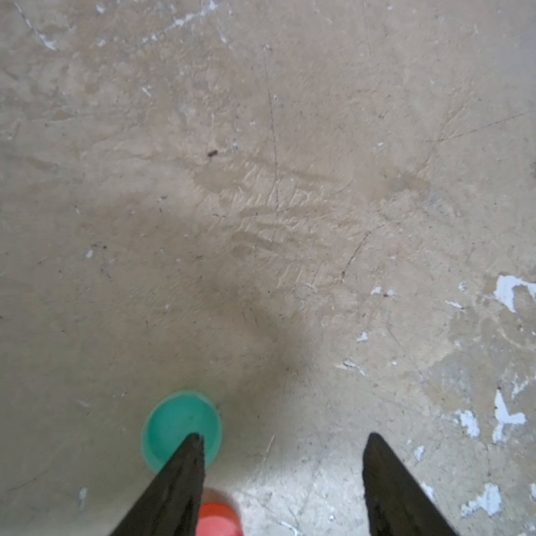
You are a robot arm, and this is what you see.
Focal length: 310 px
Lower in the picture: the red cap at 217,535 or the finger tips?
The red cap at 217,535 is lower in the picture.
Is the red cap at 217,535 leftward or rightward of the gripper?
My answer: left.
